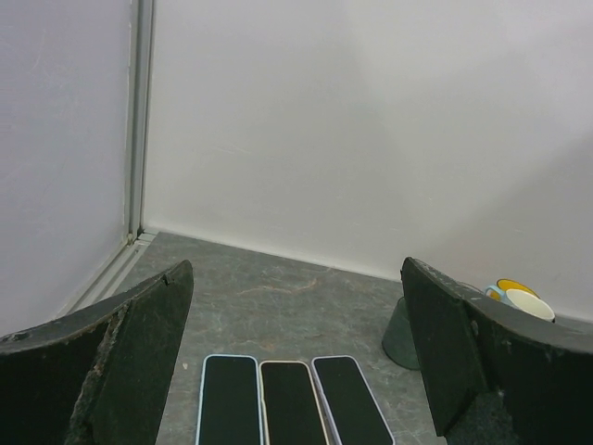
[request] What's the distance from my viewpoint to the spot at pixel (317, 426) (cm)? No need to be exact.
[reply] 45 cm
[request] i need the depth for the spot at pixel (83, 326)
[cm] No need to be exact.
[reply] 8 cm
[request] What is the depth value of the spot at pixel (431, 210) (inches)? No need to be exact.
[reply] 31 in
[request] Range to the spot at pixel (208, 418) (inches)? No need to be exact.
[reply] 17 in
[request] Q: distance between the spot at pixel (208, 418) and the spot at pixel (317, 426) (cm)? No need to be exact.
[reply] 13 cm
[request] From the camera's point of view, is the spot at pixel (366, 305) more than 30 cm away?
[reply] yes
